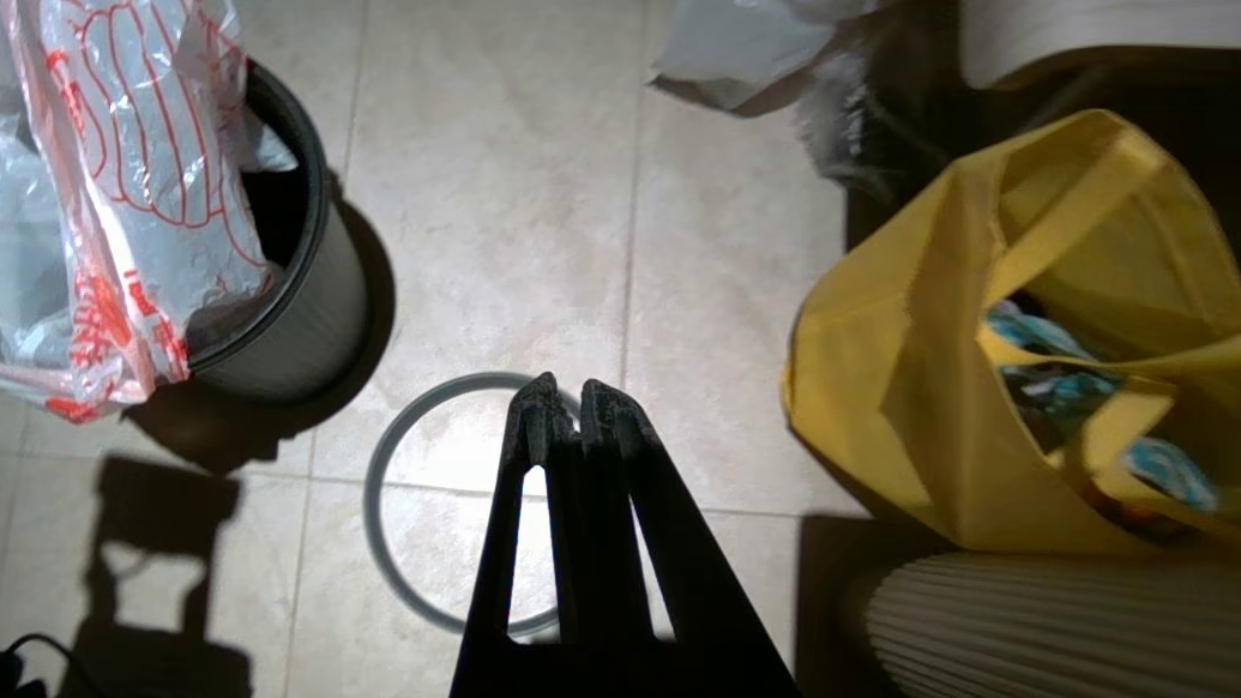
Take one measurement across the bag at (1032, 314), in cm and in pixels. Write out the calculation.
Real size ~ 25.9 cm
Edge pixels: (1032, 133), (1032, 552)
Size in pixels = 552 - 133 = 419 px
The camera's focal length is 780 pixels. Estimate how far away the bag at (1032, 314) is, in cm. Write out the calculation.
Distance from the camera = focal length * real size / size in pixels = 780 * 25.9 / 419 = 48.2 cm
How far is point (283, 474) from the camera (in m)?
0.776
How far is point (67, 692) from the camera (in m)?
0.757
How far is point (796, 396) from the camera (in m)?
0.723
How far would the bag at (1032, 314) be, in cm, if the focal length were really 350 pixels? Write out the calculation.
Distance from the camera = focal length * real size / size in pixels = 350 * 25.9 / 419 = 21.6 cm
